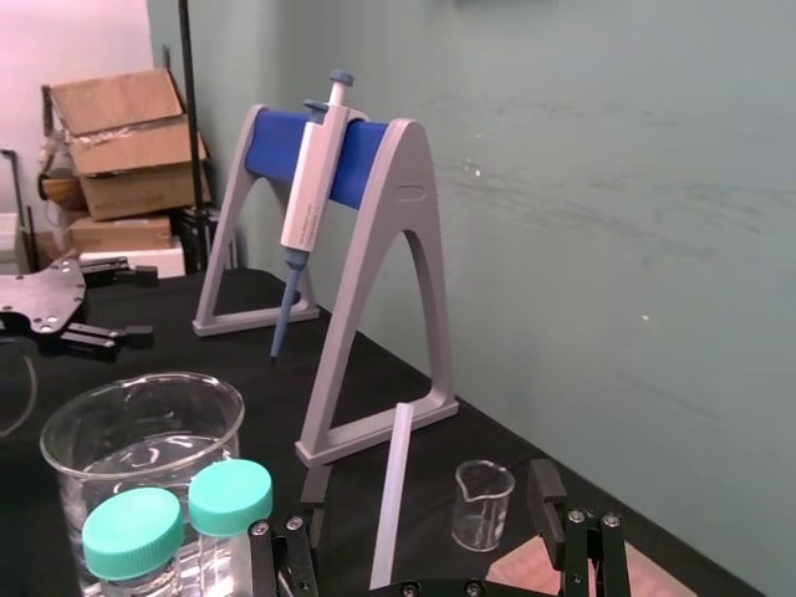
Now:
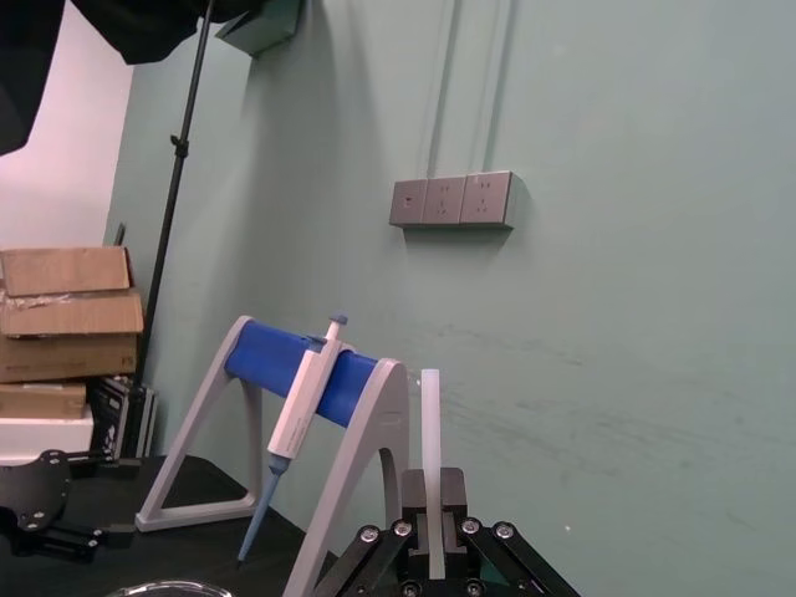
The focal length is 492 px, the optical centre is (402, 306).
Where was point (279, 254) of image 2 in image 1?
[317, 46]
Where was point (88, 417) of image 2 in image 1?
[178, 246]
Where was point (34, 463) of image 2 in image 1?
[45, 272]
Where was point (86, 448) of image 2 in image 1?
[181, 274]
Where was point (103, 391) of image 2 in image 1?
[186, 221]
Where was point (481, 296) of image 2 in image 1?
[549, 53]
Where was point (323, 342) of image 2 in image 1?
[325, 110]
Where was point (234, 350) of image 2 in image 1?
[251, 144]
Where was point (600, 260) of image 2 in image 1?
out of view
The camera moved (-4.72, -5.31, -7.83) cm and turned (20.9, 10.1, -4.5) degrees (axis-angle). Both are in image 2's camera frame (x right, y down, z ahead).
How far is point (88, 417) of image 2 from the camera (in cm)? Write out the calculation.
Match in image 1: (178, 246)
Lens distortion: small
Corrected for the turn = (178, 246) rotated by (-20.9, -10.1, 4.5) degrees = (56, 408)
Parallax in x = 56 - 88 = -32 px
Pixels from centre = 56 - 402 = -346 px
Depth = (focal length * move right - pixels from centre * move ahead) / parallax = (492 * (-4.72) - (-346) * (-7.83)) / (-32) = (-2322.24 - 2709.18) / (-32) = -5031.42 / (-32) = 157.2 cm
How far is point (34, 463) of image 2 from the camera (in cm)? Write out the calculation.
Match in image 1: (45, 272)
Lens distortion: small
Corrected for the turn = (45, 272) rotated by (-20.9, -10.1, 4.5) degrees = (-128, 427)
Parallax in x = -128 - 34 = -162 px
Pixels from centre = -128 - 402 = -530 px
Depth = (focal length * move right - pixels from centre * move ahead) / parallax = (492 * (-4.72) - (-530) * (-7.83)) / (-162) = (-2322.24 - 4149.9) / (-162) = -6472.14 / (-162) = 40.0 cm
